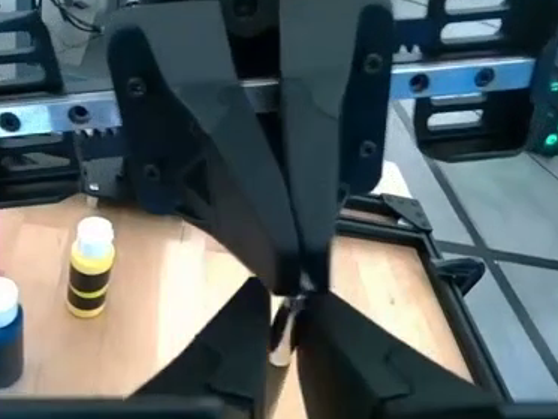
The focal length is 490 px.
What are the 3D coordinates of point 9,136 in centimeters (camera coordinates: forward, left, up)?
(14.9, 8.6, 2.3)

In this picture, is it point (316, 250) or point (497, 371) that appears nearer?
point (316, 250)

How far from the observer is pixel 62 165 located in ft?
0.514

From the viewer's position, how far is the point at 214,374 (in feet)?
0.206

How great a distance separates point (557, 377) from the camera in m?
1.824

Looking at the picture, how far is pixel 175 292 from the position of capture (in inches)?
18.59

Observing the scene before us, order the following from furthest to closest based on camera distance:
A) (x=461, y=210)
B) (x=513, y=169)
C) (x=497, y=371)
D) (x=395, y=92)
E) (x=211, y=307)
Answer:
1. (x=513, y=169)
2. (x=461, y=210)
3. (x=497, y=371)
4. (x=211, y=307)
5. (x=395, y=92)

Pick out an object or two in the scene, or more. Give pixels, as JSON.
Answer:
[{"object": "thin brush", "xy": [279, 335]}]

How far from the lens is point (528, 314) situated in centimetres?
204.2

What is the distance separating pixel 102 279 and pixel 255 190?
33.3cm

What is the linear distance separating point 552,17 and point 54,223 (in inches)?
18.10

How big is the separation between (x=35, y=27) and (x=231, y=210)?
7.9 cm

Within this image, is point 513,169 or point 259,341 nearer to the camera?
point 259,341

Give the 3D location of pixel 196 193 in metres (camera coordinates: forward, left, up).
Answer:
(0.136, 0.023, 0.004)

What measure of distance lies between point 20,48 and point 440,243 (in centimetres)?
220.6

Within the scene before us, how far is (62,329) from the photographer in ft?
1.316

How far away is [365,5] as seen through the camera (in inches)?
4.91

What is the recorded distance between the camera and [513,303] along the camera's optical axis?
6.771 feet
